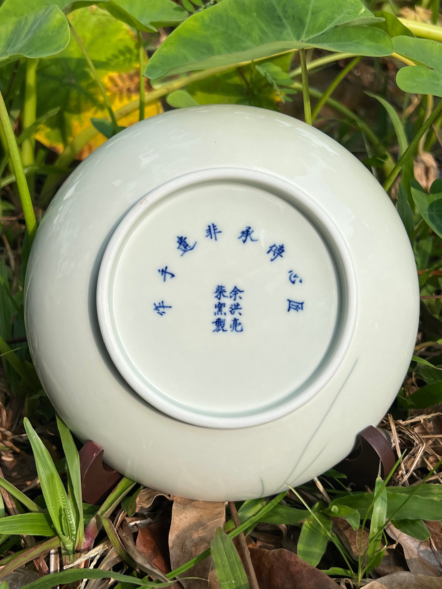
Operator: How far away from the viewer does the brown ceramic stand located at (351, 465) sit? In millimetres, please. No need to be exact.
Robot: ~416 mm.
Operator: How far away from the viewer does the spot at (104, 365) sit? In millimetres, please. No need to be exact.
Robot: ~367 mm.
Operator: How far away from the viewer does the spot at (232, 294) sit? In millimetres, please. No need to be exact.
Robot: ~369 mm.
